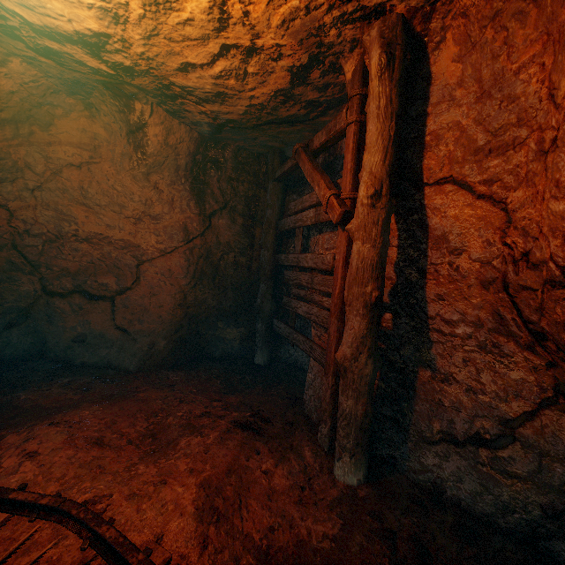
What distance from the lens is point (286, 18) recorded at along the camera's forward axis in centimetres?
264

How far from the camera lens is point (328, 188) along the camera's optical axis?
334 cm

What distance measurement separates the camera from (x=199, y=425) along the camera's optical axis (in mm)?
3531

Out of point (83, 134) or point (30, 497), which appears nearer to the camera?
point (30, 497)

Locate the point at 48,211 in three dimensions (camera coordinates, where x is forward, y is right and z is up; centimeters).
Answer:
(484, -401, 122)

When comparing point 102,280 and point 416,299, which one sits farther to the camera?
point 102,280

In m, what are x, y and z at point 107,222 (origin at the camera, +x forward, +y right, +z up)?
(5.10, -3.16, 1.09)

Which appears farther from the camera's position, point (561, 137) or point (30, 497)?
point (30, 497)

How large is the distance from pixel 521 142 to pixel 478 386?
2.06 m

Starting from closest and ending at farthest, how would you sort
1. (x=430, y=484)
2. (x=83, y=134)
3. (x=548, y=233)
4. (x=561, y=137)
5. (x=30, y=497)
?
(x=561, y=137), (x=548, y=233), (x=30, y=497), (x=430, y=484), (x=83, y=134)

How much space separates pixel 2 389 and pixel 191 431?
3362 millimetres

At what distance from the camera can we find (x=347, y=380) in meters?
2.89

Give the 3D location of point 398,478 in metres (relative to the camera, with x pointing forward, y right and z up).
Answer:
(3.00, 1.23, -2.08)

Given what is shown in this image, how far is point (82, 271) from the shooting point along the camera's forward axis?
17.1 ft

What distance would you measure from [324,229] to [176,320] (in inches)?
131

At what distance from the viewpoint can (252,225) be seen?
247 inches

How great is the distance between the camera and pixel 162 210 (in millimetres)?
5336

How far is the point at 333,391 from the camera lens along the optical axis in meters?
3.32

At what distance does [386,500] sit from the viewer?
2.76 m

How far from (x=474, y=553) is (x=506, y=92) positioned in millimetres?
3632

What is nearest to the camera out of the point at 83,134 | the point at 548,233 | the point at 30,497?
the point at 548,233

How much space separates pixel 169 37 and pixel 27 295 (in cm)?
493

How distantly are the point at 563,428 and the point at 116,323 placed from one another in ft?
20.3
